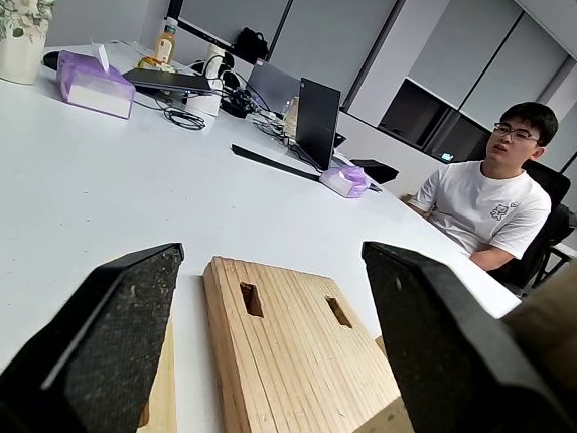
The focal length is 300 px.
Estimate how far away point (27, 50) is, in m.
0.45
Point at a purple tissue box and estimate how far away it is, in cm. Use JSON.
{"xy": [92, 89], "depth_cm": 49.8}
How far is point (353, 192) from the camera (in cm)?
79.2
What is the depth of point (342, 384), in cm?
20.5
